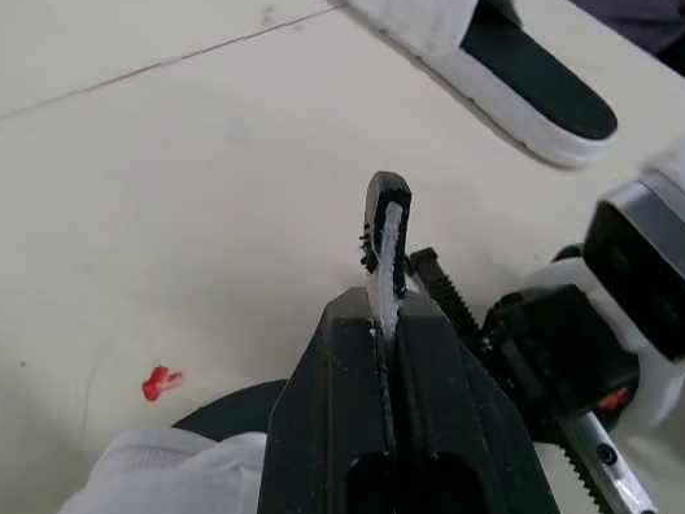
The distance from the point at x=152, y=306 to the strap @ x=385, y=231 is 13.3 cm.
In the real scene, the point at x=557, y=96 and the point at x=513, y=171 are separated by 6.6 cm, point to point.
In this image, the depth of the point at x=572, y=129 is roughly 32.2 cm.
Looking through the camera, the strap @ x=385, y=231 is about 8.5 cm away.
